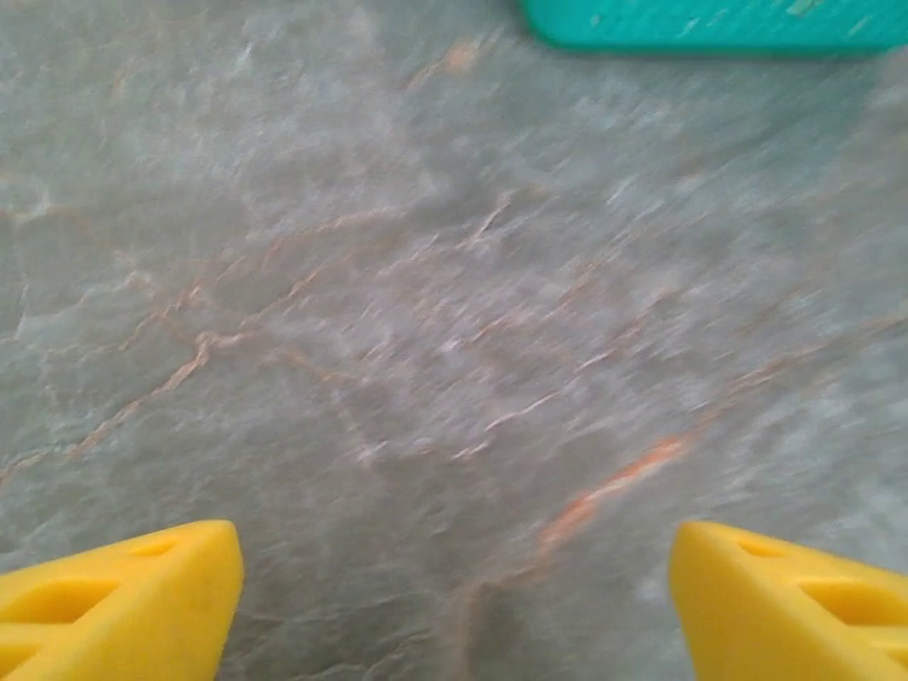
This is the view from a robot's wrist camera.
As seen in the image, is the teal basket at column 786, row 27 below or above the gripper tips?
In the image, the teal basket at column 786, row 27 is above the gripper tips.
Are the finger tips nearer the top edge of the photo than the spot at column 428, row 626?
Yes.
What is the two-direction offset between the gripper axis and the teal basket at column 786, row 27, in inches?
To line the gripper up with the teal basket at column 786, row 27 in its own frame, it should move 5.5 inches to the right and 3.5 inches up.
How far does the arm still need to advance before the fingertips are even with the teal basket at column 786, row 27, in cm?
20.1 centimeters ahead.
